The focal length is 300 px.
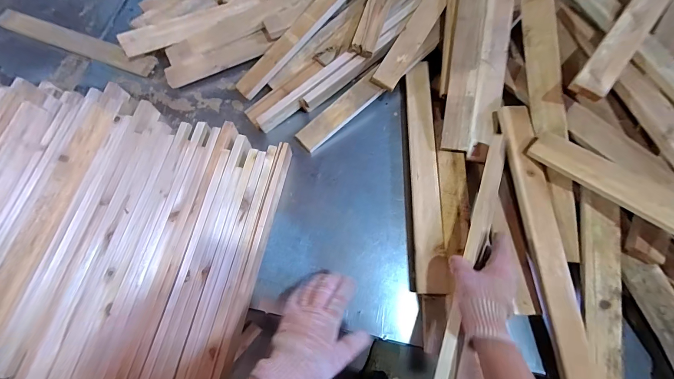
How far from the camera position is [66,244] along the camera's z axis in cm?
56.9

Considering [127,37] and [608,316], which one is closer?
[608,316]

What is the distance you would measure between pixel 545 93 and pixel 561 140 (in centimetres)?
9.6

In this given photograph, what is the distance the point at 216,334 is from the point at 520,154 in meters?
0.62

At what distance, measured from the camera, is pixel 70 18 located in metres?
0.84

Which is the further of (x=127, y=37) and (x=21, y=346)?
(x=127, y=37)

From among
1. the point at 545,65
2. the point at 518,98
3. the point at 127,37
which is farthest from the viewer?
the point at 127,37

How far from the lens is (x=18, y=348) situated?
51.3cm

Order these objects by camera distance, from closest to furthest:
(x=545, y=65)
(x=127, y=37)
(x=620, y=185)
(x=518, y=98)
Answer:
(x=620, y=185) < (x=545, y=65) < (x=518, y=98) < (x=127, y=37)

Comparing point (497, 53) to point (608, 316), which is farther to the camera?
point (497, 53)

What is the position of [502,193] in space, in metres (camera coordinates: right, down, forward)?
(0.330, 0.007, 0.602)

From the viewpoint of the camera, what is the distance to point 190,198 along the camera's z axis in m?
0.58

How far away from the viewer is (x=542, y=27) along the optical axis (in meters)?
0.56

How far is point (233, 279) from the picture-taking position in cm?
52.7

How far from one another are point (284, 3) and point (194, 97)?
1.020ft

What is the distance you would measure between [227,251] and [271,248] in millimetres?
82

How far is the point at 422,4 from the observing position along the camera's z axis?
2.168ft

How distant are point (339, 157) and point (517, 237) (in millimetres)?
381

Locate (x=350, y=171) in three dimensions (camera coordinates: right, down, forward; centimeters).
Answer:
(2.9, -3.9, 64.5)

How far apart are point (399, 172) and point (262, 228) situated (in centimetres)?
30.1

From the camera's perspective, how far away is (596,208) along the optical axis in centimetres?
53.2

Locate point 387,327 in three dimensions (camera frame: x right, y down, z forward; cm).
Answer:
(9.0, 24.5, 53.5)

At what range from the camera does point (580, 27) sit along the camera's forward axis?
1.952 feet
